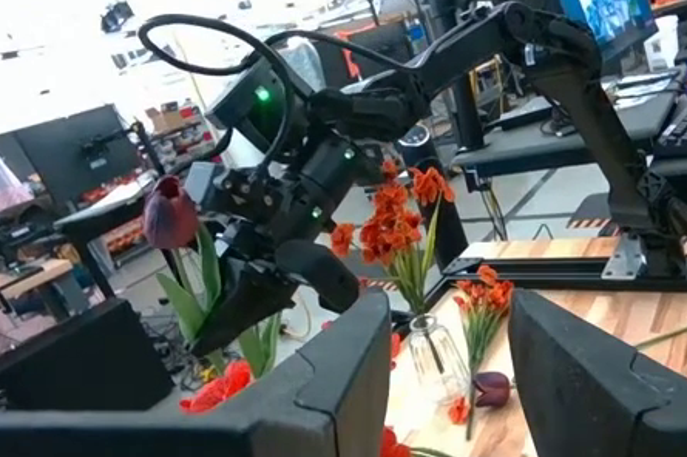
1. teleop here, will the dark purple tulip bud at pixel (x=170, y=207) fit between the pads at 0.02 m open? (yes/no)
No
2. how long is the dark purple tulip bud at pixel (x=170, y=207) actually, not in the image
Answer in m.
Roughly 0.049 m.
